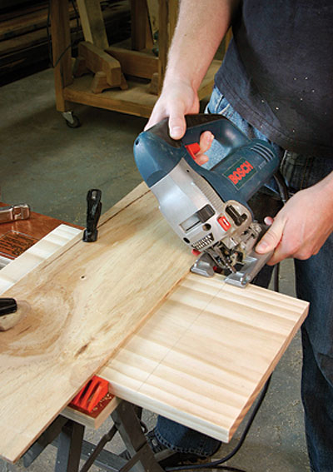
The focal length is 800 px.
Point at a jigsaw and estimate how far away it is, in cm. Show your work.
Location: (211, 192)
Edge pixels: (166, 119), (250, 280)
Apparent size = √((250 − 166)² + (280 − 119)²) = 182 px
True size ≈ 29.1 cm
Depth = focal length × true size / apparent size = 800 × 29.1 / 182 = 127.9 cm
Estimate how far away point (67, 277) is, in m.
1.247
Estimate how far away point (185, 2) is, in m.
1.469
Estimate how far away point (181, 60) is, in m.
1.415
